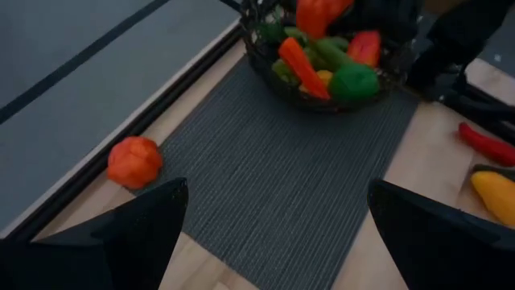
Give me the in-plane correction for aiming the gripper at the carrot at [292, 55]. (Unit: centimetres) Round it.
Just 4 centimeters to the right and 5 centimeters up.
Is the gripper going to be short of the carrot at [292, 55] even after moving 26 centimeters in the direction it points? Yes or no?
yes
